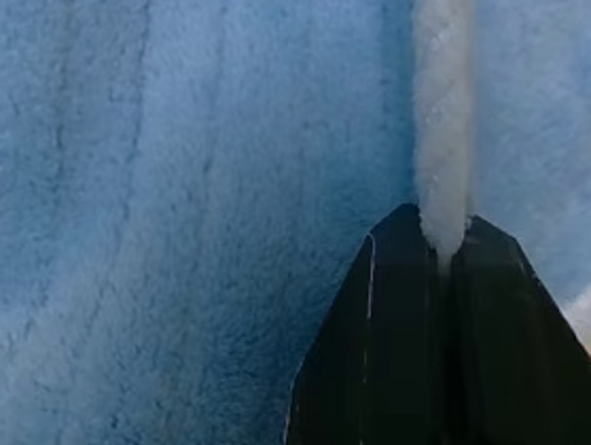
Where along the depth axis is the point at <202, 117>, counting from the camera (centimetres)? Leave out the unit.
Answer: 12
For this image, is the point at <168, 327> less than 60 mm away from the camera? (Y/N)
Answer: N
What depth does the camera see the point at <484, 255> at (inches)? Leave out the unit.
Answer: 4
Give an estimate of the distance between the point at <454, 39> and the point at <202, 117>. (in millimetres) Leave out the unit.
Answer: 39
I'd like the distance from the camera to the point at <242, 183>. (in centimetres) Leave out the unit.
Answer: 12
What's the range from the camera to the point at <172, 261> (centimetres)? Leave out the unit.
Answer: 12
